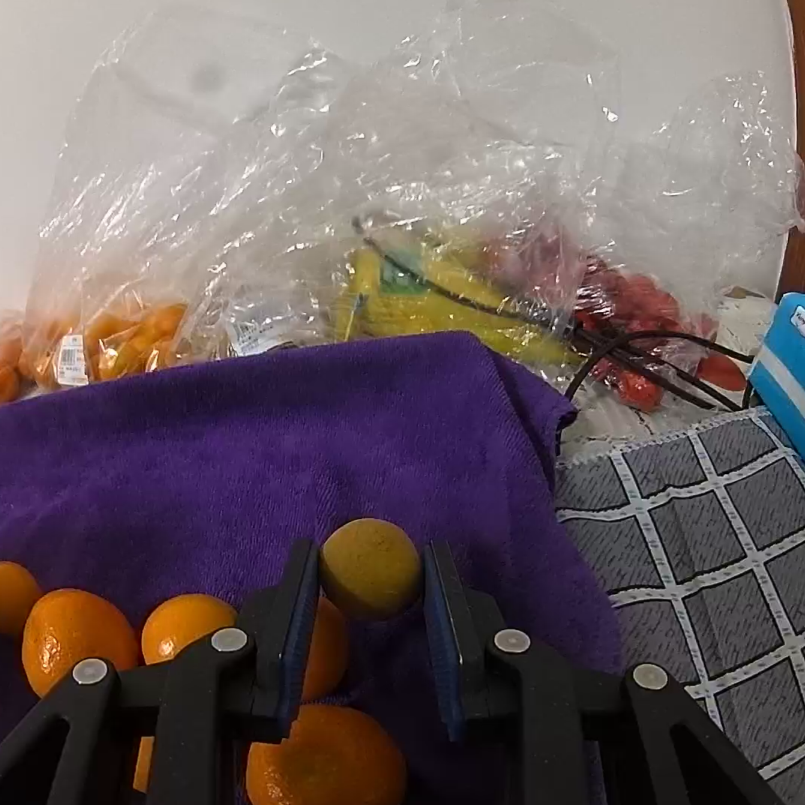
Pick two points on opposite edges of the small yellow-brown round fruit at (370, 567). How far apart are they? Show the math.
Physical size: about 2.6 cm
Edge pixels: (370, 518), (370, 619)
Size in pixels = 619 - 518 = 101 px
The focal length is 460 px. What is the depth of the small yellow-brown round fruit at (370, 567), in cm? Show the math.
Depth = focal length * physical size / size in pixels = 460 * 2.6 / 101 = 11.8 cm
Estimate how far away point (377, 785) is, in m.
0.083
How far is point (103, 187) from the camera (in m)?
0.245
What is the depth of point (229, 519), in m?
0.186
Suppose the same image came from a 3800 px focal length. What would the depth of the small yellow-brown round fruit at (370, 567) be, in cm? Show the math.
Depth = focal length * physical size / size in pixels = 3800 * 2.6 / 101 = 97.8 cm
